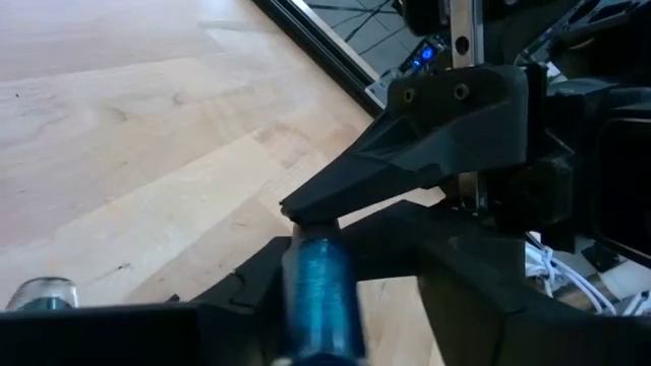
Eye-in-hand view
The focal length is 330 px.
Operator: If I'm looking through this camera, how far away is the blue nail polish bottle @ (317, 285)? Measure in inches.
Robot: Around 2.9 in
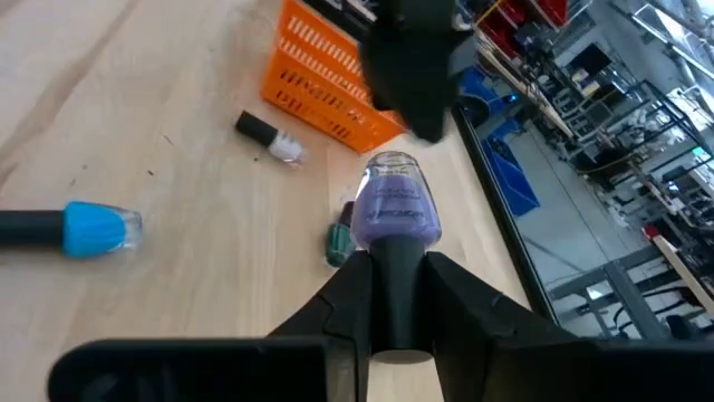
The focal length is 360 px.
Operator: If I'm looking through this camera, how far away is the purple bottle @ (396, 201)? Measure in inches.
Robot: Around 4.0 in
